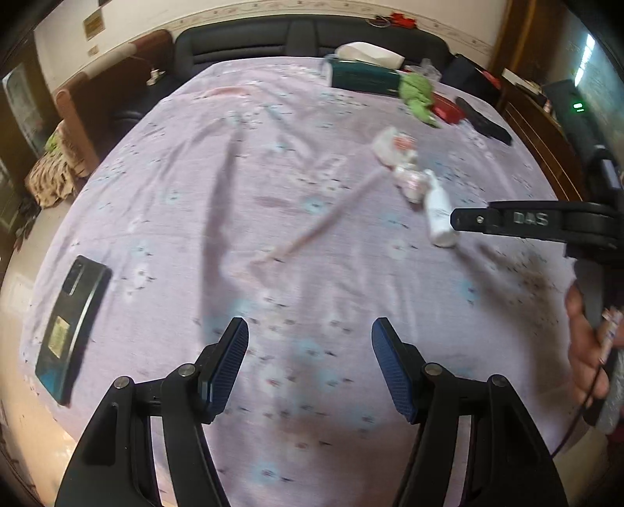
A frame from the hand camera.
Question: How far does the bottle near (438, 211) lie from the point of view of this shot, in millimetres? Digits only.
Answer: 206

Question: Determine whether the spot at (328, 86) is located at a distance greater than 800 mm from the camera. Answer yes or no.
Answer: no

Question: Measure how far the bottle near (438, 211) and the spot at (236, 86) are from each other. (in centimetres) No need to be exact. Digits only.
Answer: 44

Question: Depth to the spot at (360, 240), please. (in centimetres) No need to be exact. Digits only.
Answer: 22

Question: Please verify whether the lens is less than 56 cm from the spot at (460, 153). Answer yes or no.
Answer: yes

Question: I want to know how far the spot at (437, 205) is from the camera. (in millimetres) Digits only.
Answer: 210

